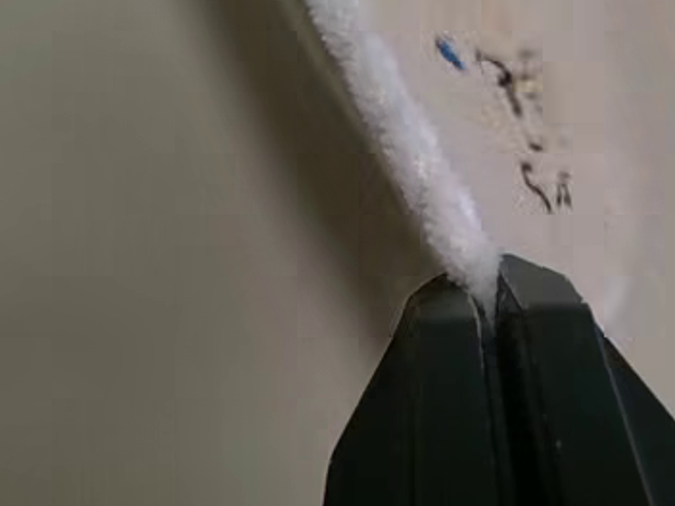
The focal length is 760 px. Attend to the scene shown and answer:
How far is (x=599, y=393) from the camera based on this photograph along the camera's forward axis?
2.58 inches

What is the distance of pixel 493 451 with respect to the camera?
0.063 metres

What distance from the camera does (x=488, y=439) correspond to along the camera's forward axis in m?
0.063

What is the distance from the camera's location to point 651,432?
6.6 cm

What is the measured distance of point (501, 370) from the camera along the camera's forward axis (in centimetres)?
7.1

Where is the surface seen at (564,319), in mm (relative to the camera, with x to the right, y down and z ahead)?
(22, 7, 73)

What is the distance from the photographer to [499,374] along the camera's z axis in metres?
0.071

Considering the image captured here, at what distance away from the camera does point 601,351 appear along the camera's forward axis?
0.235ft

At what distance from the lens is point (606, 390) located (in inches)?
2.63

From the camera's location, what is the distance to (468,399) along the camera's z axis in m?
0.066
